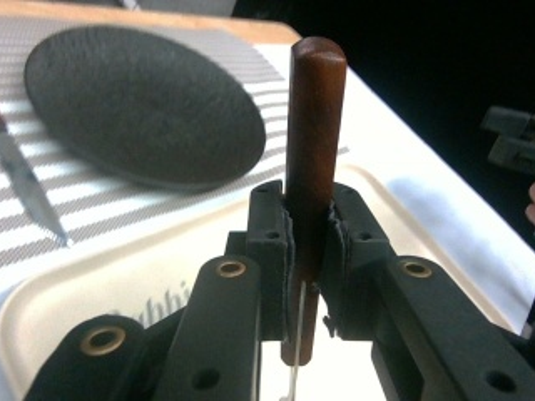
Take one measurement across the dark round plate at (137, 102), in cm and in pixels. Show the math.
Real size ≈ 20.2 cm
Edge pixels: (27, 60), (261, 154)
Apparent size = sqrt((261 - 27)^2 + (154 - 60)^2) = 252 px
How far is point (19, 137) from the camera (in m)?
0.262
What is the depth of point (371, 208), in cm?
41.0
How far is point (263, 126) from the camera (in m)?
0.371
